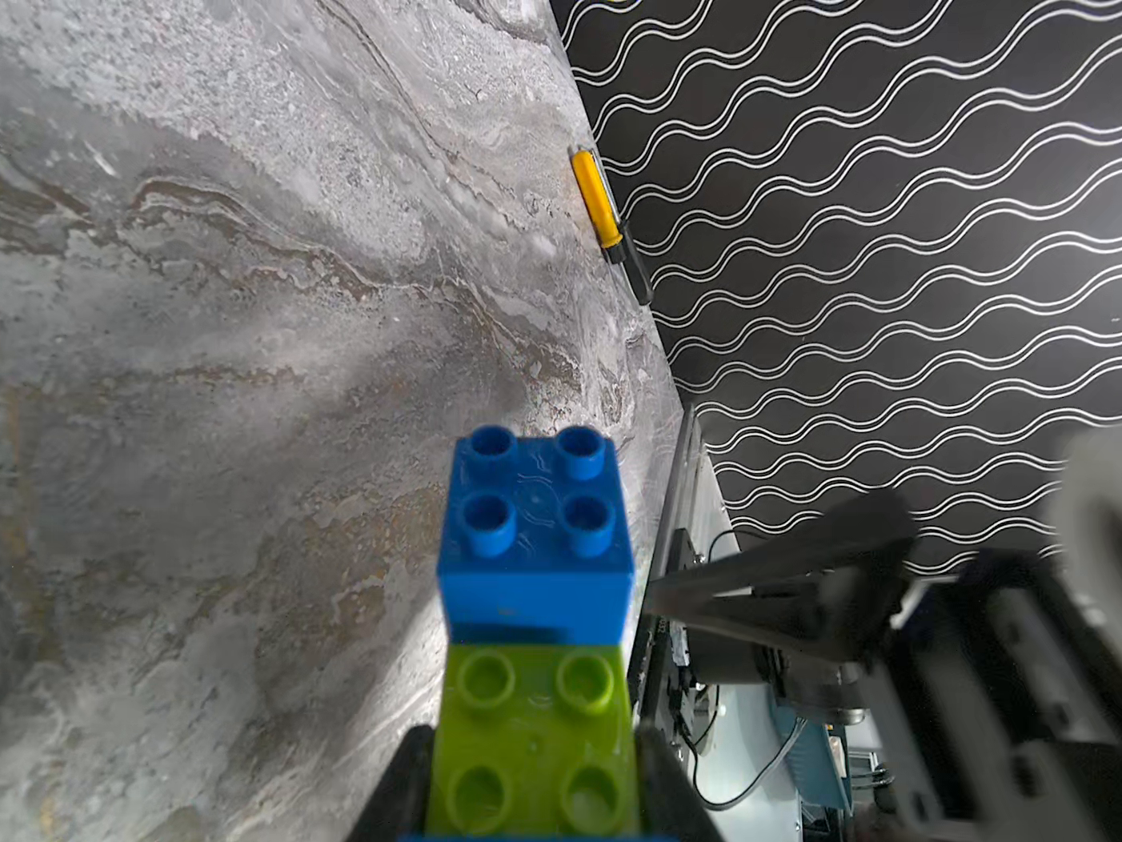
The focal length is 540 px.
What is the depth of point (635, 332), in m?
0.519
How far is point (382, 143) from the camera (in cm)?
23.9
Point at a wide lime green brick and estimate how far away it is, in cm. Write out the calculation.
Location: (536, 745)
Edge pixels: (435, 739), (632, 739)
Span in pixels = 632 - 435 = 197 px
True span ≈ 3.0 cm
Distance = focal length · true span / span in pixels = 540 · 3.0 / 197 = 8.2 cm
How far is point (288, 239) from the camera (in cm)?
18.4
